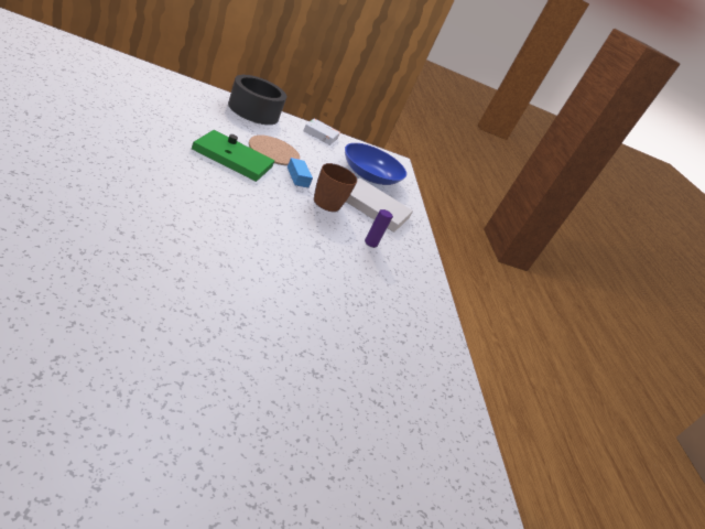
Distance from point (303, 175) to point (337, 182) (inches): 3
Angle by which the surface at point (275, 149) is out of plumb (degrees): 90
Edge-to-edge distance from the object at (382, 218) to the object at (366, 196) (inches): 2
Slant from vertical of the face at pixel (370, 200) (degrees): 89
